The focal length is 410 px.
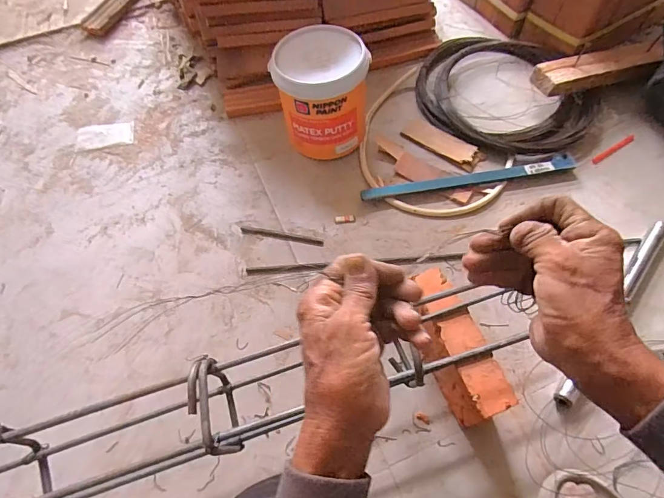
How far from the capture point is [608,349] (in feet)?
0.823

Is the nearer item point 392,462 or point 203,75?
point 392,462

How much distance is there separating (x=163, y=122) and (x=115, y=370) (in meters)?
0.484

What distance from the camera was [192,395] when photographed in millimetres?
368

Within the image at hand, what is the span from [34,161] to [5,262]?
0.215m

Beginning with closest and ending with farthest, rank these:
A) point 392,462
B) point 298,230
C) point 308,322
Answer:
point 308,322
point 392,462
point 298,230

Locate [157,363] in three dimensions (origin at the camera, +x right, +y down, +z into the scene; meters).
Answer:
(-0.255, 0.168, 0.596)

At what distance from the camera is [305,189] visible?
0.732 metres

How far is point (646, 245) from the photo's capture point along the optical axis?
632mm

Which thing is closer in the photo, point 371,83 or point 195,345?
point 195,345

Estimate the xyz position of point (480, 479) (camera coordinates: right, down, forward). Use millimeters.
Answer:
(187, 290, 513)

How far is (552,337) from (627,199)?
581mm

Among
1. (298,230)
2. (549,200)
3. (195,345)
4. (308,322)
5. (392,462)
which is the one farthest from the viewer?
(298,230)

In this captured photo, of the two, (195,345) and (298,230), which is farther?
(298,230)

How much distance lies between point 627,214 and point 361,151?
0.470 m

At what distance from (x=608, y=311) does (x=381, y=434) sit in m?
0.369

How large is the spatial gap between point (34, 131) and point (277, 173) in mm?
490

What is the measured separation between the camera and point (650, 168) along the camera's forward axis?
0.724m

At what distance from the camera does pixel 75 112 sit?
2.695 feet

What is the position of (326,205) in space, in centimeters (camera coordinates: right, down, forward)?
(-0.9, -7.6, 71.2)

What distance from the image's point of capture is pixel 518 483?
1.664 feet

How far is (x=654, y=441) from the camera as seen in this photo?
24.3cm

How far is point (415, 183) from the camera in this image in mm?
721
